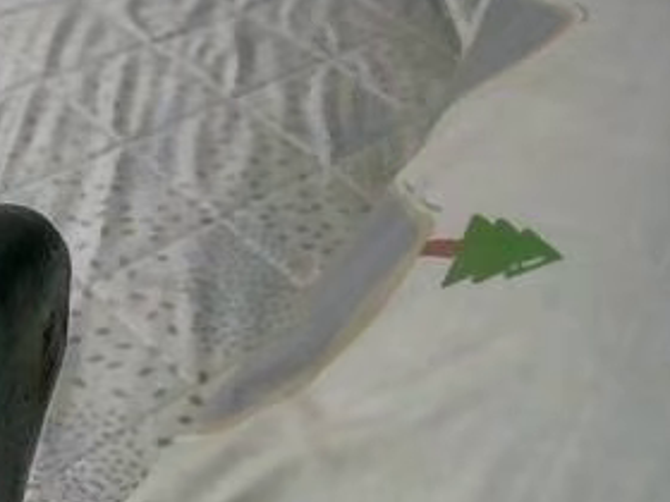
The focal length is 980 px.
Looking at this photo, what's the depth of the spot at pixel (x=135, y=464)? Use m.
0.489 m

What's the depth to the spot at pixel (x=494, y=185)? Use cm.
44.6 cm

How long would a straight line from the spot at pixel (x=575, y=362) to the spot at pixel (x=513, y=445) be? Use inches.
1.6 in

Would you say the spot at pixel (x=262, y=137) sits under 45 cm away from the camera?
no

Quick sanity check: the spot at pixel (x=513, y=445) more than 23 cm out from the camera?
yes

